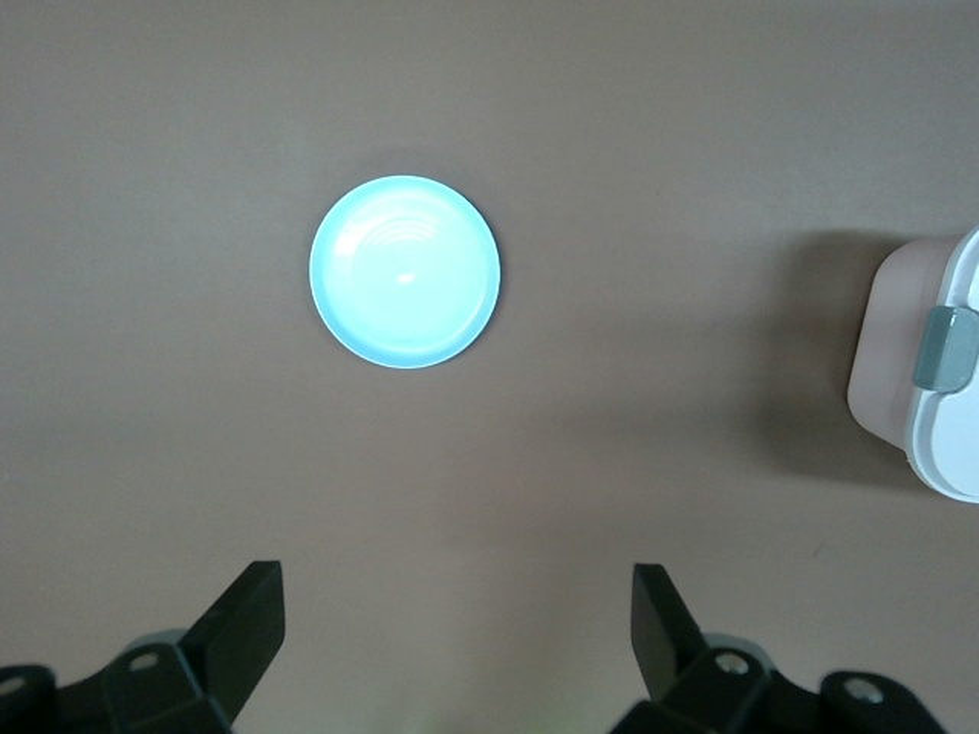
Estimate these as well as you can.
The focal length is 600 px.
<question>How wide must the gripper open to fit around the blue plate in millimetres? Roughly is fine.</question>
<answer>187 mm</answer>
